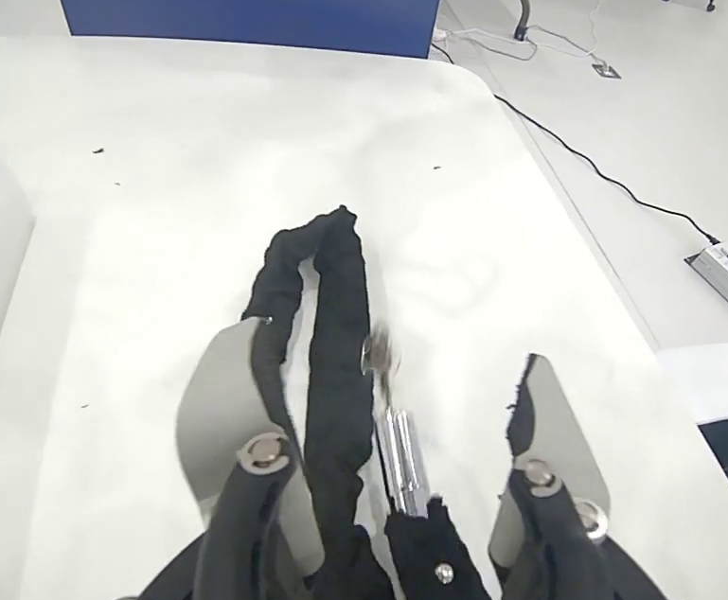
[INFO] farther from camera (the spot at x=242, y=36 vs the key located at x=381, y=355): the spot at x=242, y=36
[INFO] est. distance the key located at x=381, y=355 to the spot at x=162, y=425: 0.11 m
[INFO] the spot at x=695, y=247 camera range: 1.42 m
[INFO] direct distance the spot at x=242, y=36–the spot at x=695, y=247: 1.52 m
